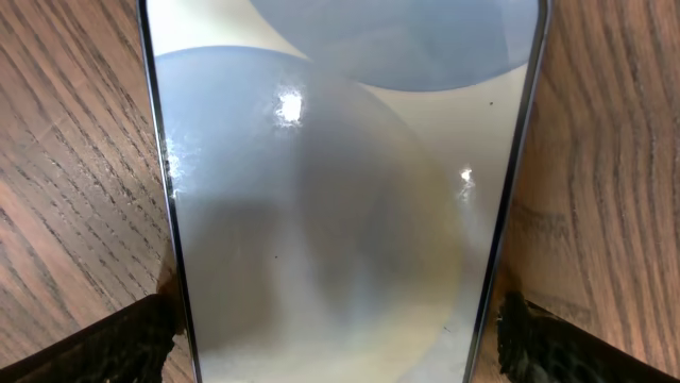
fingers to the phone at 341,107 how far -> Straight-line range from the fingertips to the phone at 341,107: 5.6 centimeters.
